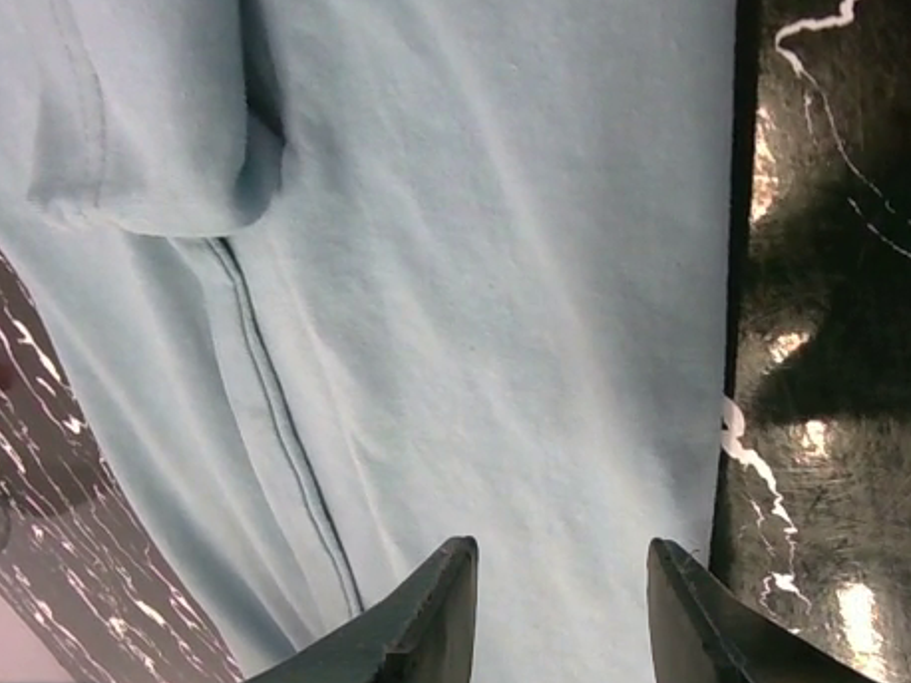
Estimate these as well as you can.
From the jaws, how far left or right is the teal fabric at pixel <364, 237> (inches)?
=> 1.7 left
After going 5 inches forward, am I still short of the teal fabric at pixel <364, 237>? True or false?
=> False.
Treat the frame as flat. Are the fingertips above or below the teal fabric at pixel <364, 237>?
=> Below.
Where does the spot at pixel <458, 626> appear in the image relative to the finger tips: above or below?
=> Below.
